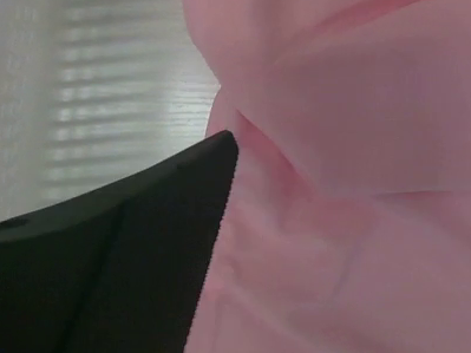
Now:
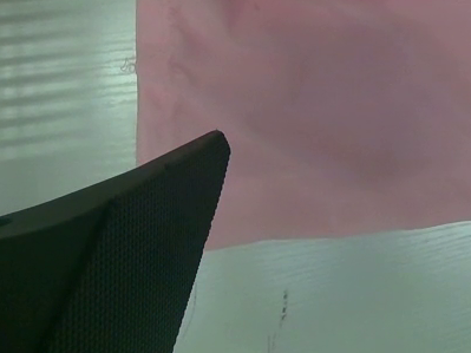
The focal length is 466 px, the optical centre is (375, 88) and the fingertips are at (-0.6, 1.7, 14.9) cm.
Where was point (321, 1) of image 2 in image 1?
[371, 202]
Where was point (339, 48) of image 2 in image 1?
[384, 248]
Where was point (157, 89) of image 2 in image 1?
[206, 280]
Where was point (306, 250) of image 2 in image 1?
out of view
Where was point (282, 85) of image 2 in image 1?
[326, 282]
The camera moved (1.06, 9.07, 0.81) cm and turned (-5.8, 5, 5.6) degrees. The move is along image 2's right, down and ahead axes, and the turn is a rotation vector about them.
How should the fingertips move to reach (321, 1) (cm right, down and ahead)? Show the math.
In image 1: (371, 202)
Lens distortion: small
Without the rotation = (371, 202) rotated by (5.8, -5, -5.6) degrees = (339, 155)
Shift in y = 155 - 1 = 154 px
Pixels from centre = 155 - 88 = 67 px
Depth = (focal length · move down - pixels from centre · move ahead) / shift = (466 · 9.07 - 67 · 0.81) / 154 = (4226.62 - 54.27) / 154 = 4172.35 / 154 = 27.1 cm
Right of the camera = (x - centre x) · depth / focal length = (321 - 375) · 27.1 / 466 = -3.1 cm
Down from the camera = (y - centre y) · depth / focal length = (1 - 88) · 27.1 / 466 = -5.1 cm
From the fingertips = (right, down, depth) - fingertips = (-3.1, -5.1, 27.1) - (-0.6, 1.7, 14.9) = (-2.5, -6.8, 12.2) cm
Between the fingers? no
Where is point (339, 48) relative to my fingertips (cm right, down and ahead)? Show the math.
In image 1: (384, 248)
Lens distortion: small
Without the rotation = (384, 248) rotated by (5.8, -5, -5.6) degrees = (357, 197)
Shift in y = 197 - 48 = 149 px
Pixels from centre = 197 - 88 = 109 px
Depth = (focal length · move down - pixels from centre · move ahead) / shift = (466 · 9.07 - 109 · 0.81) / 149 = (4226.62 - 88.29) / 149 = 4138.33 / 149 = 27.8 cm
Right of the camera = (x - centre x) · depth / focal length = (339 - 375) · 27.8 / 466 = -2.1 cm
Down from the camera = (y - centre y) · depth / focal length = (48 - 88) · 27.8 / 466 = -2.4 cm
From the fingertips = (right, down, depth) - fingertips = (-2.1, -2.4, 27.8) - (-0.6, 1.7, 14.9) = (-1.5, -4.1, 12.9) cm
Between the fingers? no
